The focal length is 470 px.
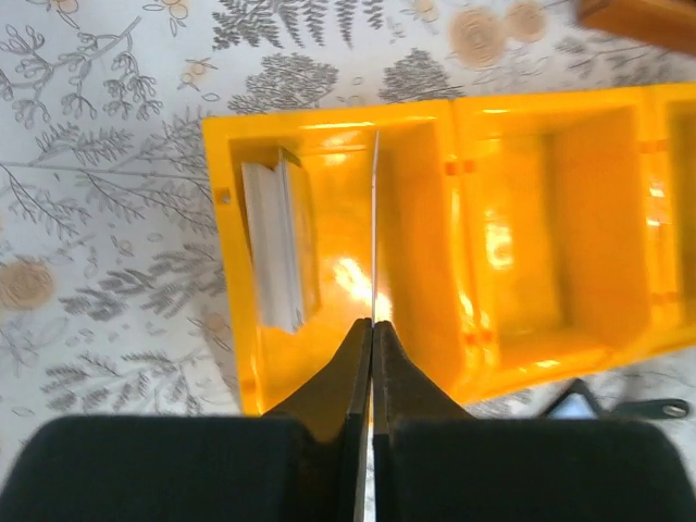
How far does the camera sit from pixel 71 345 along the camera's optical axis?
27.9 centimetres

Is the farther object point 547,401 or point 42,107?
point 547,401

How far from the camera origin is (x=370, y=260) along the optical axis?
30.7 cm

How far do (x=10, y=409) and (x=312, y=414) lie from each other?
279mm

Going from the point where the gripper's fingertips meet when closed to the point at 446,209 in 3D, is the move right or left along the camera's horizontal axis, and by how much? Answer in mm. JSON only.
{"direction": "right", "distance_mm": 42}

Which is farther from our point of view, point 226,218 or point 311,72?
point 311,72

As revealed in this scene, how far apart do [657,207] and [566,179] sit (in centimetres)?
7.0

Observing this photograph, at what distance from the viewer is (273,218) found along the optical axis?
0.241 meters

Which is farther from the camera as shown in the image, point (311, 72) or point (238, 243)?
point (311, 72)

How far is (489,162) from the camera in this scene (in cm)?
31.8

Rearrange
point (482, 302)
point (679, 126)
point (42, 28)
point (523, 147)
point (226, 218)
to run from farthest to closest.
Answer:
point (679, 126) → point (523, 147) → point (42, 28) → point (482, 302) → point (226, 218)

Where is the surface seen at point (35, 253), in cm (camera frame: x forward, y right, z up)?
(27.3, -17.5, 0.4)

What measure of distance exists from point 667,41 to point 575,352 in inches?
9.63

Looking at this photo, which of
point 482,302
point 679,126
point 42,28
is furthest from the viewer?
point 679,126

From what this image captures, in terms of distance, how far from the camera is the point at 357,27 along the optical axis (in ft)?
0.981

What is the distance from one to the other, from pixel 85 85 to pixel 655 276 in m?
0.345

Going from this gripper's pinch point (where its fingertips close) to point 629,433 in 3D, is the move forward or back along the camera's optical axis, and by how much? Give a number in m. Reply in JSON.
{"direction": "back", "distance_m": 0.118}

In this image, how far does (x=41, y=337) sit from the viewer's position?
27.6cm

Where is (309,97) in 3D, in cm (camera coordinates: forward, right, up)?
(29.6, -2.4, 10.3)

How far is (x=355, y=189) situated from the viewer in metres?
0.303

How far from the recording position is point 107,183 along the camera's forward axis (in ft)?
0.911

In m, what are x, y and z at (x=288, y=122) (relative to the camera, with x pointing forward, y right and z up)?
(0.218, -0.027, 0.064)

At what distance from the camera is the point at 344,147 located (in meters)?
0.290

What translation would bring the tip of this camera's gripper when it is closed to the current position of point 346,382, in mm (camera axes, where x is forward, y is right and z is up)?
(-58, -9, -3)

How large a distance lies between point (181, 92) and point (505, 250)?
232 mm

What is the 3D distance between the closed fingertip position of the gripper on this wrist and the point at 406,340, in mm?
173

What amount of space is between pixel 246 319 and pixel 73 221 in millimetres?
131
